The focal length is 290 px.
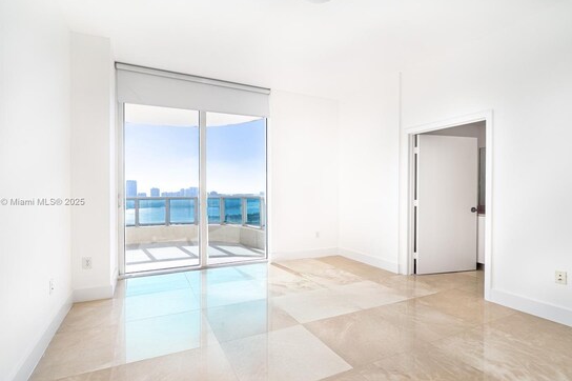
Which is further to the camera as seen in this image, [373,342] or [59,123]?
[59,123]

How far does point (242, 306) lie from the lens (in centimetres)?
301

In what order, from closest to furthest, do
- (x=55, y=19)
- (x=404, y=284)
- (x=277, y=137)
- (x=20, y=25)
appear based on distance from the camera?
(x=20, y=25) < (x=55, y=19) < (x=404, y=284) < (x=277, y=137)

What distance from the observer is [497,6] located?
2748mm

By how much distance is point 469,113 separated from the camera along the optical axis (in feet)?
11.2

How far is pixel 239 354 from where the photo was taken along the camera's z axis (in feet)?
6.90

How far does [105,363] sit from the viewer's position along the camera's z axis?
1.98 m

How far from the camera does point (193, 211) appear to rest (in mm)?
4509

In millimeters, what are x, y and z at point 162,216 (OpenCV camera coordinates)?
(-2059, 437, 4841)

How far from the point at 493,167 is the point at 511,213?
0.51 meters

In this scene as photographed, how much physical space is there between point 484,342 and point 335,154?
3837 millimetres

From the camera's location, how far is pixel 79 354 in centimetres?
210

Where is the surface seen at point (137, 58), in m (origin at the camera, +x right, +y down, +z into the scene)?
(-1.90, -1.67, 3.79)

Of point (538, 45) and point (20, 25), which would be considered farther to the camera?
point (538, 45)

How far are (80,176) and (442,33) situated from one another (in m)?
4.15

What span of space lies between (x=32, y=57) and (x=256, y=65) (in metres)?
2.48

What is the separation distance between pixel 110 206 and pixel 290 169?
111 inches

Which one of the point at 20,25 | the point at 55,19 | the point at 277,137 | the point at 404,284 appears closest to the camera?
the point at 20,25

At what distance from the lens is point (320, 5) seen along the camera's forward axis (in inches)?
108

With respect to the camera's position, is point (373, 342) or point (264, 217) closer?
point (373, 342)

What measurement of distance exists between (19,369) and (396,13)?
157 inches

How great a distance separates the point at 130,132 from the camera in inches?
165

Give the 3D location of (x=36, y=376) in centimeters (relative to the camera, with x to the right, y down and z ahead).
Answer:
(-162, 120, 184)
